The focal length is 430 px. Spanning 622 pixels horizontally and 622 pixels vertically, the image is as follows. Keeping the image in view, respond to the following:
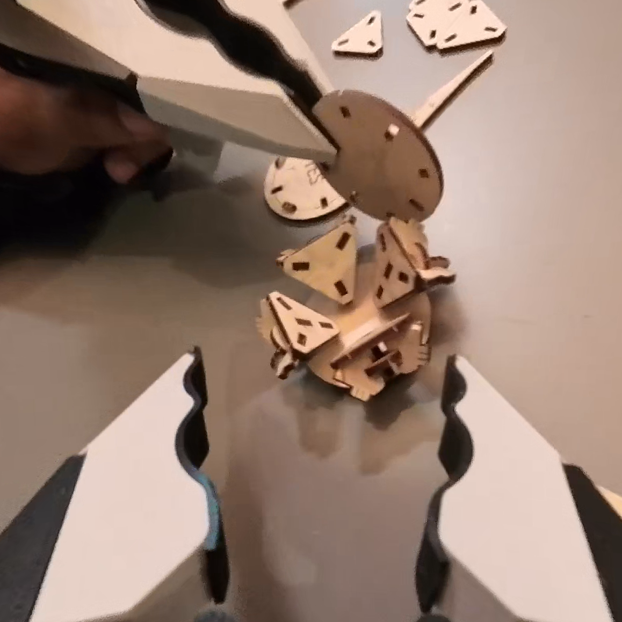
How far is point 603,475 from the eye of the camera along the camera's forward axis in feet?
0.39

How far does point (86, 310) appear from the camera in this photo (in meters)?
0.24

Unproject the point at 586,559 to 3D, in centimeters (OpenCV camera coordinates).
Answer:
(4.4, 4.0, 6.1)

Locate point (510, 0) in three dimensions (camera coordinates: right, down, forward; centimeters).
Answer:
(9.4, -13.8, 23.0)

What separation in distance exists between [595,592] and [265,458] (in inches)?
4.84

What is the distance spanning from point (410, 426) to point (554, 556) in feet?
0.28

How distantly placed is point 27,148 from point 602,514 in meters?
0.25

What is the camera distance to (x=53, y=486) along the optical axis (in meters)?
0.08

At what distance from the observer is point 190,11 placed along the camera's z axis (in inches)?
6.73

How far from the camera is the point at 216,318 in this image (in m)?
0.20

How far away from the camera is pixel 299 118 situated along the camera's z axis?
0.509 feet

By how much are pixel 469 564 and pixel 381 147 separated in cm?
12.6

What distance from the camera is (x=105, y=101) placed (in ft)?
0.58

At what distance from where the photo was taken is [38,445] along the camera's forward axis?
0.683ft

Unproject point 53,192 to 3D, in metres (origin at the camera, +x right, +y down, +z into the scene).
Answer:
(-0.136, -0.057, 0.252)

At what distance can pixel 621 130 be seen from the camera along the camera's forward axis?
0.17m
